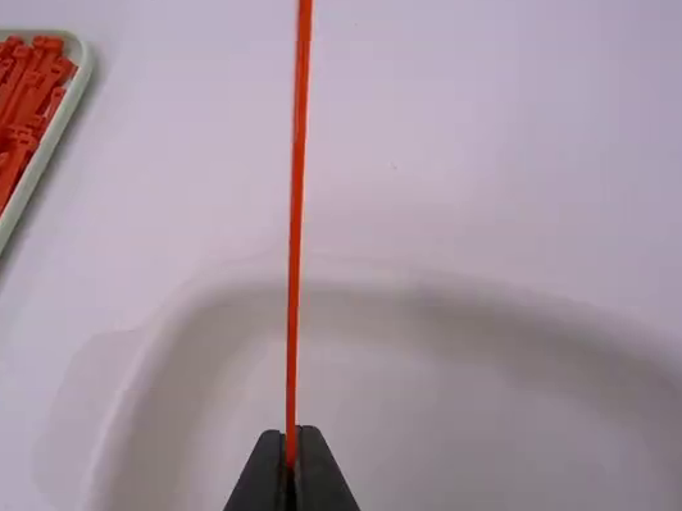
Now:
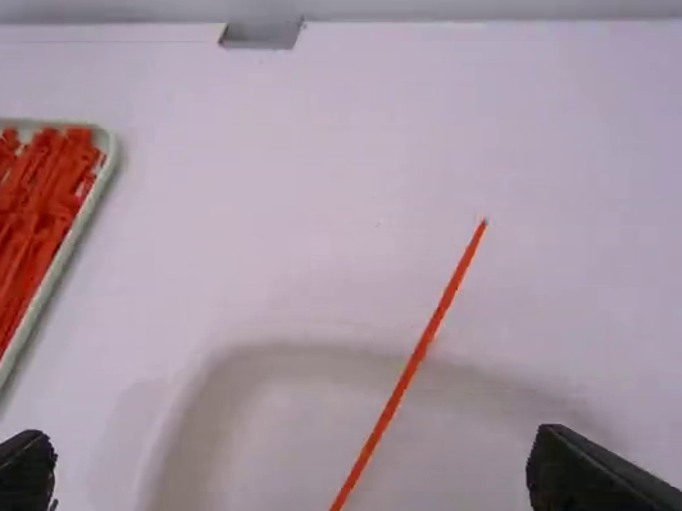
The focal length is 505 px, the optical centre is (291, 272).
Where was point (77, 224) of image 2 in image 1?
[42, 149]
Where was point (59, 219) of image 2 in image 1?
[21, 143]
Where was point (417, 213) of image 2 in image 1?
[453, 126]
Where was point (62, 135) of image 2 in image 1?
[28, 45]
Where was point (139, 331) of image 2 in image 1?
[113, 273]
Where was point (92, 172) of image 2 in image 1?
[62, 87]
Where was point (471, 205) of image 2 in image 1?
[522, 115]
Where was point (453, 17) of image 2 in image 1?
out of view
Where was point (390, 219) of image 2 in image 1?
[418, 135]
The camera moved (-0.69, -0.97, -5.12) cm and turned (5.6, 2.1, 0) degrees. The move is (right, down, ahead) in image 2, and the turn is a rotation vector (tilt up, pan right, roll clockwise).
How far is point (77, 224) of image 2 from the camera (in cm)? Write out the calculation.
Match in image 1: (42, 149)
Lens distortion: small
Without the rotation = (42, 149) rotated by (-5.6, -2.1, 0) degrees = (24, 198)
Shift in x = 24 - 77 = -53 px
Pixels from centre = 24 - 291 = -267 px
Depth = (focal length · move right - pixels from centre · move ahead) / shift = (505 · (-0.69) - (-267) · (-5.12)) / (-53) = (-348.45 - 1367.04) / (-53) = -1715.49 / (-53) = 32.4 cm
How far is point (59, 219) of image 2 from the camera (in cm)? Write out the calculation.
Match in image 1: (21, 143)
Lens distortion: small
Without the rotation = (21, 143) rotated by (-5.6, -2.1, 0) degrees = (2, 192)
Shift in x = 2 - 59 = -57 px
Pixels from centre = 2 - 291 = -289 px
Depth = (focal length · move right - pixels from centre · move ahead) / shift = (505 · (-0.69) - (-289) · (-5.12)) / (-57) = (-348.45 - 1479.68) / (-57) = -1828.13 / (-57) = 32.1 cm
